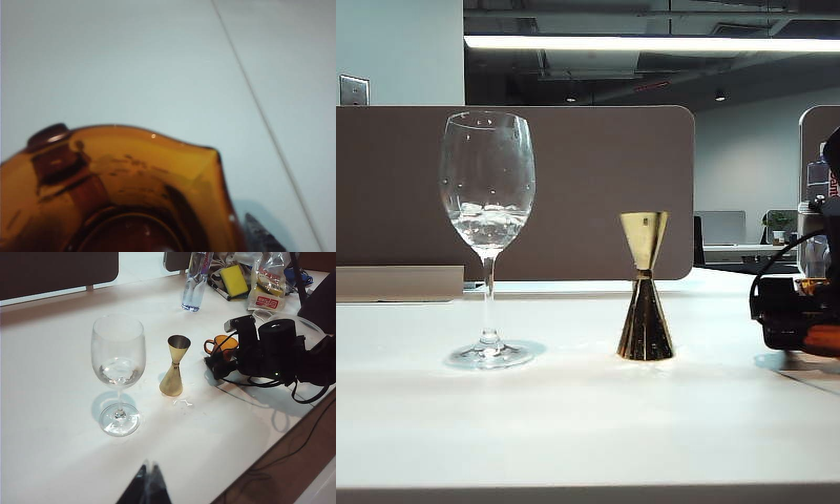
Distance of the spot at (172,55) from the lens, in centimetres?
It's roughly 17.5cm from the lens.

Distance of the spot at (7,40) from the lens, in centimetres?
It's roughly 18.4cm from the lens.

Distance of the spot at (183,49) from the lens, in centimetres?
It's roughly 17.9cm from the lens.

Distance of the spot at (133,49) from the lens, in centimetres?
It's roughly 17.9cm from the lens.

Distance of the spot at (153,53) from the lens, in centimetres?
It's roughly 17.6cm from the lens.

